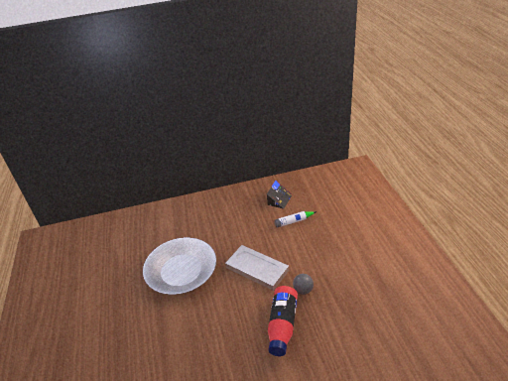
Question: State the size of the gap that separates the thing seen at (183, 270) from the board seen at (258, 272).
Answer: around 19 millimeters

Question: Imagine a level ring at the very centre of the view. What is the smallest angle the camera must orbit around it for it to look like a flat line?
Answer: around 39 degrees

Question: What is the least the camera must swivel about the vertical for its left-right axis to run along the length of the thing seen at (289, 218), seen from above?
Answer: around 18 degrees

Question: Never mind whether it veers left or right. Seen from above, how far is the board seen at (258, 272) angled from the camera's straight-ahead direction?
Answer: around 52 degrees

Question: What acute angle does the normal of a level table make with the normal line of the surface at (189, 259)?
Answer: around 2 degrees

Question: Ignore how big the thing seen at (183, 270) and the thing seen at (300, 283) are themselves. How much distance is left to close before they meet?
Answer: around 162 millimeters

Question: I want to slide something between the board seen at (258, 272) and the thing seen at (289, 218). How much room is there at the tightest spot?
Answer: around 90 millimeters

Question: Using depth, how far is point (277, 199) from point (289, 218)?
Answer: around 73 millimeters

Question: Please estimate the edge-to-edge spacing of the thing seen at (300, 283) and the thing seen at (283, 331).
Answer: around 8 millimeters

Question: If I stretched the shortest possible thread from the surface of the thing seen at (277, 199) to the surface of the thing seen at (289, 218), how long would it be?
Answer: around 40 millimeters

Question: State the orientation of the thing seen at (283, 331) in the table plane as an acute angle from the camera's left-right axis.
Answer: around 80 degrees

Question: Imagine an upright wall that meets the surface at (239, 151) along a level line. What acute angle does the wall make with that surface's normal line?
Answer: around 90 degrees

